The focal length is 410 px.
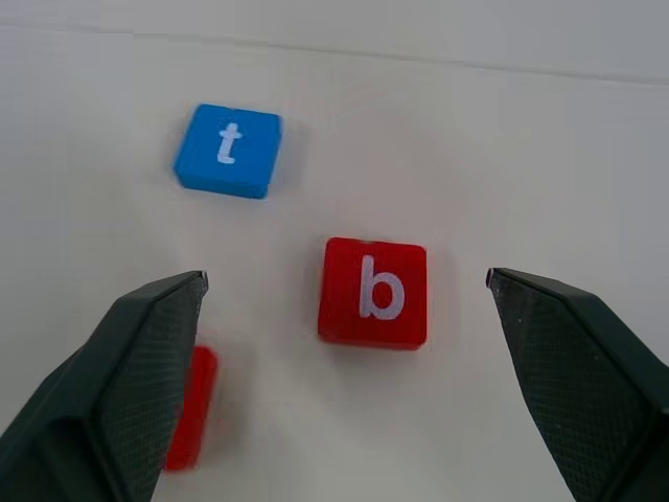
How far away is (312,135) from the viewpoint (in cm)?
16.5

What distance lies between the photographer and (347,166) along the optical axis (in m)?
0.159

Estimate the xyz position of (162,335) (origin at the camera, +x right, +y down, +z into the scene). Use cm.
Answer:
(-3.0, 1.6, 7.6)

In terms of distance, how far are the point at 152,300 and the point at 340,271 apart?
6.2 cm

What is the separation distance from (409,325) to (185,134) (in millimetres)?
102

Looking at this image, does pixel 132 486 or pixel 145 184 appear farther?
pixel 145 184

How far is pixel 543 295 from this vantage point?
79mm

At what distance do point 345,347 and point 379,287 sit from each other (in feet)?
0.072

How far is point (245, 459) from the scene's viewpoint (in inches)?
4.43

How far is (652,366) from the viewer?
0.199ft

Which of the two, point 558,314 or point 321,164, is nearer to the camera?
point 558,314

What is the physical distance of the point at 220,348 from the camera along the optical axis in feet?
0.410

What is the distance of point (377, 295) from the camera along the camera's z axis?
12.2 cm

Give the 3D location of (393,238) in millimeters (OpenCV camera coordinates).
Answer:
(23, -4, 146)

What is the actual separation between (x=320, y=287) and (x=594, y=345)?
3.31 inches

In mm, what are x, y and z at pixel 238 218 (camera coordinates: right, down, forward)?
(-32, -11, 146)

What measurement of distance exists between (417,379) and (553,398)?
5.0 cm

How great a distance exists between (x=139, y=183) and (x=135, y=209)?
0.011 meters

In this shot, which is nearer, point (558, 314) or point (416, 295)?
point (558, 314)

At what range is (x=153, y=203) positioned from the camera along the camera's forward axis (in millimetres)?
147

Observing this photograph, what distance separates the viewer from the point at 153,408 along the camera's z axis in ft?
0.233
